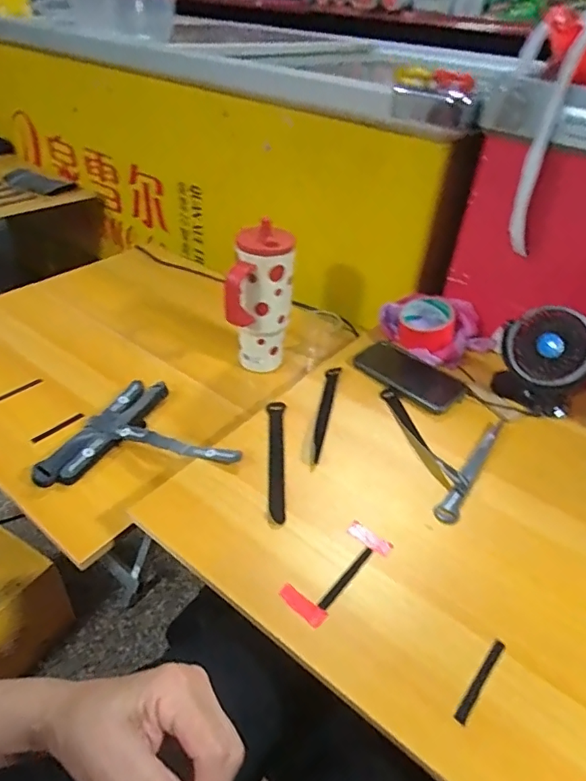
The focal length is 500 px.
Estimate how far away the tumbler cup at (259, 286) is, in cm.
73.4
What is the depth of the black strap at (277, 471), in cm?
60.1
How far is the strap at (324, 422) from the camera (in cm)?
67.4
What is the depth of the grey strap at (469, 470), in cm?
60.7
